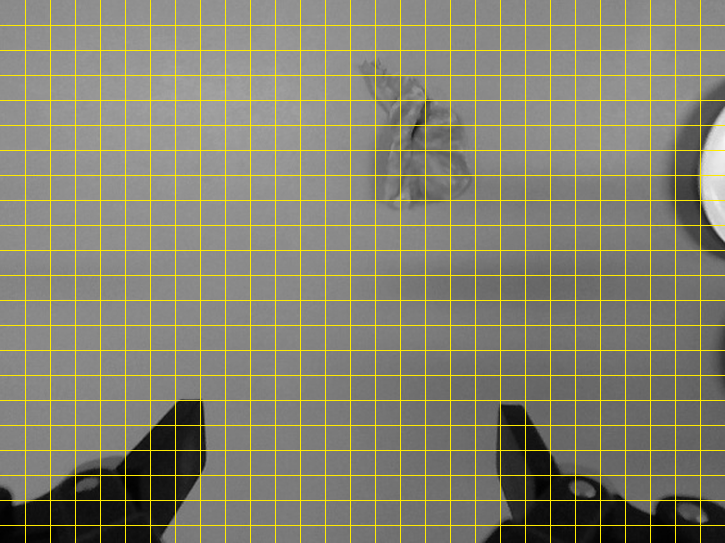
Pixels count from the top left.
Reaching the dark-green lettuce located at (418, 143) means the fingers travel 4 centimeters right, 13 centimeters up and 33 centimeters forward.
